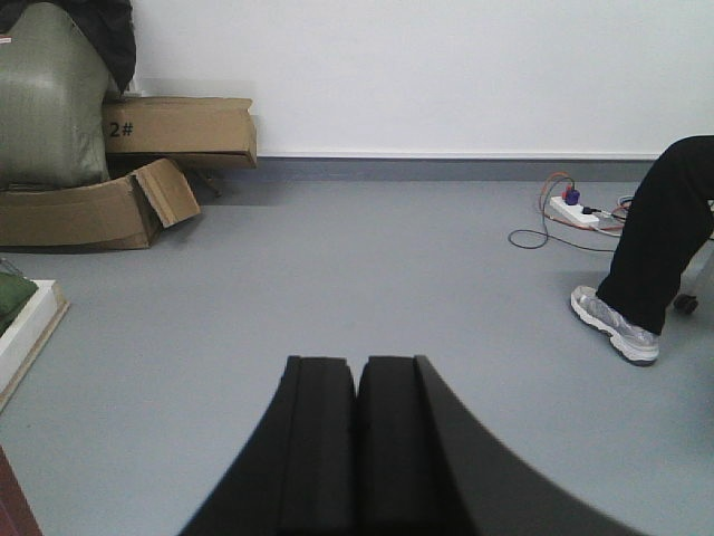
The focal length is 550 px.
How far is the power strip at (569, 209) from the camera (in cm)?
217.9
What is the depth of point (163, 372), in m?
1.399
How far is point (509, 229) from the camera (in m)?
2.074
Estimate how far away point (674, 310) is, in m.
1.692
